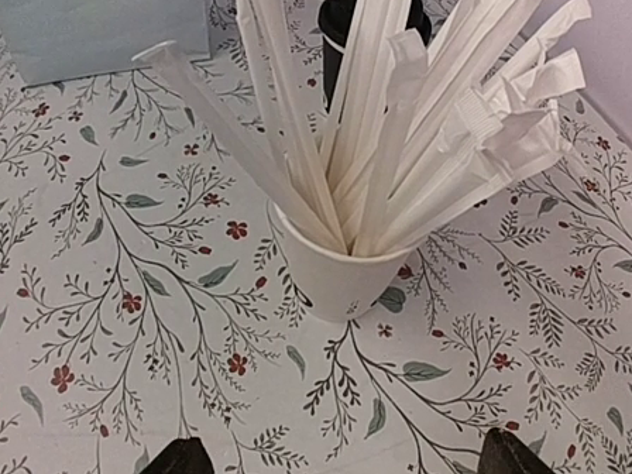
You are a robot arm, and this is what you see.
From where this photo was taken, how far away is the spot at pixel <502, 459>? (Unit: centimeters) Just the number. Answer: 8.0
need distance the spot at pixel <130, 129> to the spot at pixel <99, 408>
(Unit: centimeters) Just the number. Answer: 24.9
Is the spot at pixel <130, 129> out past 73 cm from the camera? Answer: no
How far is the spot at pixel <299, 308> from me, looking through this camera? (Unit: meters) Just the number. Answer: 0.331
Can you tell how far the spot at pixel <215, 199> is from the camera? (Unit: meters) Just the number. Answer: 0.374
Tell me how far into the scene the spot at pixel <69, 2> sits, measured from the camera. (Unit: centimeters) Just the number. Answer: 36.9
